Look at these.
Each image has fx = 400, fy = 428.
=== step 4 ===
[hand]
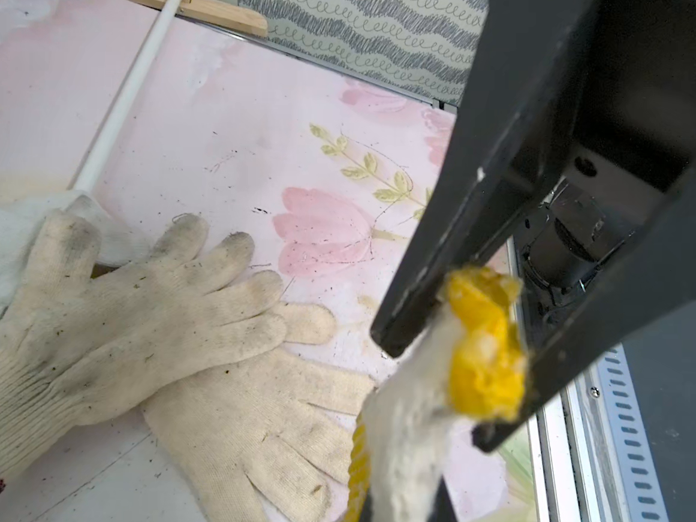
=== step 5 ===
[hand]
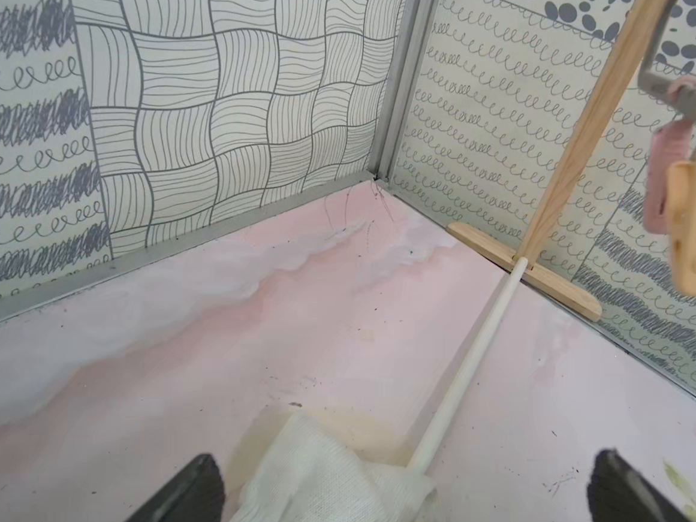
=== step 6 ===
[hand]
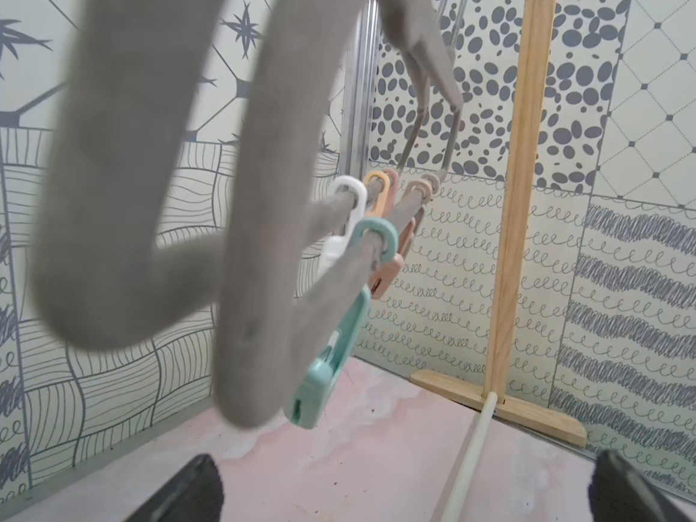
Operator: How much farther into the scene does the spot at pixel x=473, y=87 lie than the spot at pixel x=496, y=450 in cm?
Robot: 8.1cm farther.
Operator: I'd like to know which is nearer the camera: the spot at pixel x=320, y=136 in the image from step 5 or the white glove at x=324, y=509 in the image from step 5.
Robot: The white glove at x=324, y=509 in the image from step 5 is closer to the camera.
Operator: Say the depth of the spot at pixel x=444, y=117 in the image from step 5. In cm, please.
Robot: Depth: 57.2cm.
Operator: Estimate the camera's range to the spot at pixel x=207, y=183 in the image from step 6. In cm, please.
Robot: The depth is 44.9cm.
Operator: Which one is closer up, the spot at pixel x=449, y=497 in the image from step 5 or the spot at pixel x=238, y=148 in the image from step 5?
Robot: The spot at pixel x=449, y=497 in the image from step 5 is in front.
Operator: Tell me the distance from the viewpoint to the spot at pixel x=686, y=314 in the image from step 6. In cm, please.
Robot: The camera is 39.4cm from the spot at pixel x=686, y=314 in the image from step 6.
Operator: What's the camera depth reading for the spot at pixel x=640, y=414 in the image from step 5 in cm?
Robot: It's roughly 36.2cm from the lens.
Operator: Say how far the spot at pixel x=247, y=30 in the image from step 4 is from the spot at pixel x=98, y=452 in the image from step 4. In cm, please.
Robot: Around 49.5cm, point to point.
